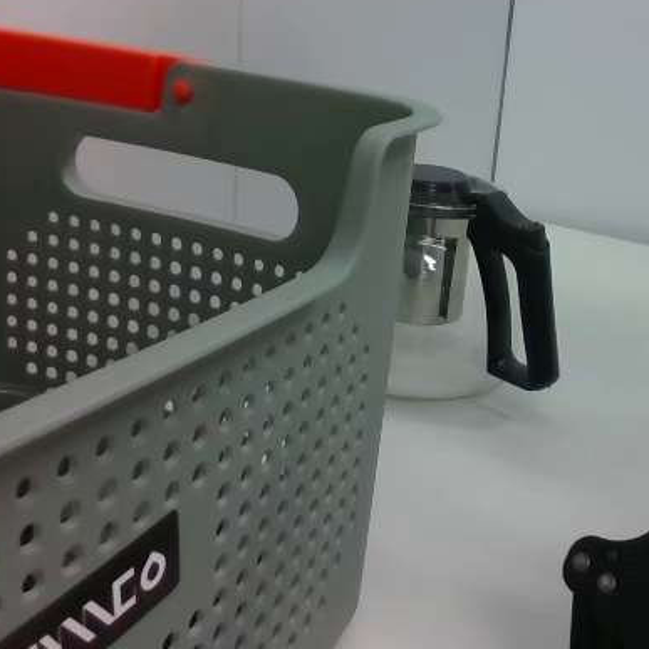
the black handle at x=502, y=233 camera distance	53.2 cm.
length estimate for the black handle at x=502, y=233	10.7 cm.
